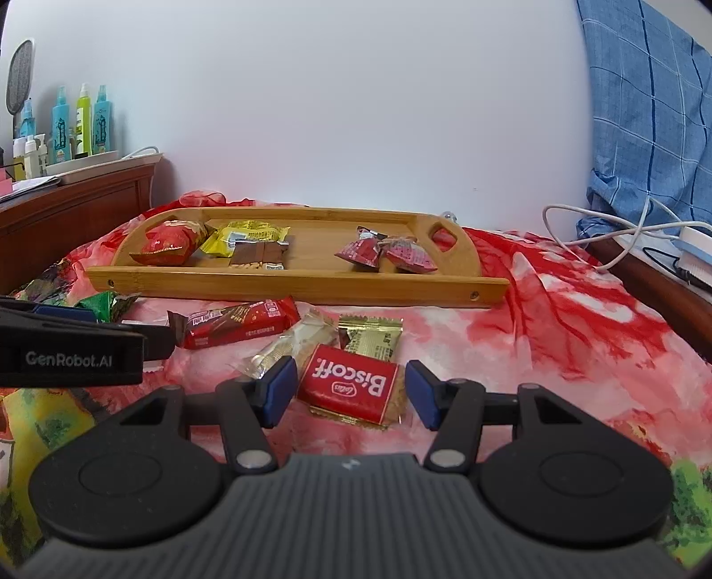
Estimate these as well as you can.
### Which way, left or right in the camera's view, would the red Biscoff packet at (x=351, y=387) move if kicked on the side turned toward the long red-brown wafer packet at (x=235, y=327)?
right

### Turned upside down by a half turn, would the image show the long red-brown wafer packet at (x=235, y=327) in its right half?
yes

### Pushing it away from the image centre, which direction does the wooden headboard at (x=75, y=200) go: right or left?
left

